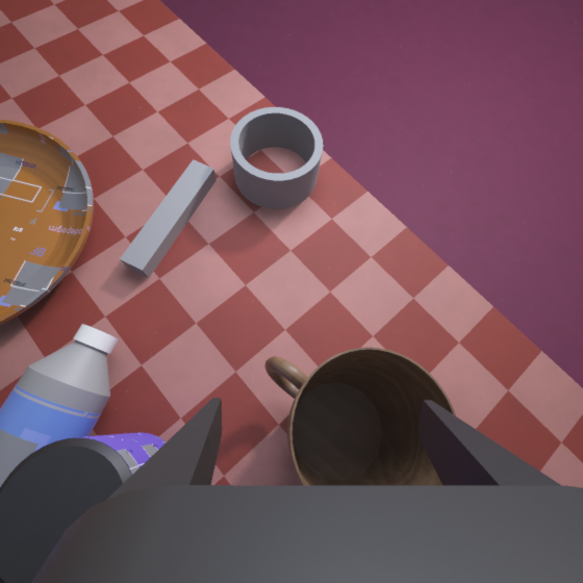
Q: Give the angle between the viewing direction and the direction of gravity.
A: approximately 21 deg
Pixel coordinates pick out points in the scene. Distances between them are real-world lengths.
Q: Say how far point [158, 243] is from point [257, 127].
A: approximately 161 mm
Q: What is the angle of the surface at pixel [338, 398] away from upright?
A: approximately 90 deg
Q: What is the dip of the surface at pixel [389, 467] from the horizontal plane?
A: approximately 85 deg
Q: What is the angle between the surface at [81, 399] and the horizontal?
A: approximately 51 deg
